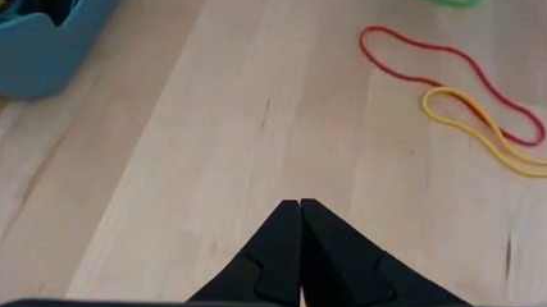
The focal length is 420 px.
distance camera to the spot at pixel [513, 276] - 25.2 cm
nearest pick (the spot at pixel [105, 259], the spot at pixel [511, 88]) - The spot at pixel [105, 259]
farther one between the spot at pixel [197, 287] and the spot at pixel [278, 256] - The spot at pixel [197, 287]
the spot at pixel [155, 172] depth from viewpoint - 25.6 cm
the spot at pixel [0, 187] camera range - 23.9 cm
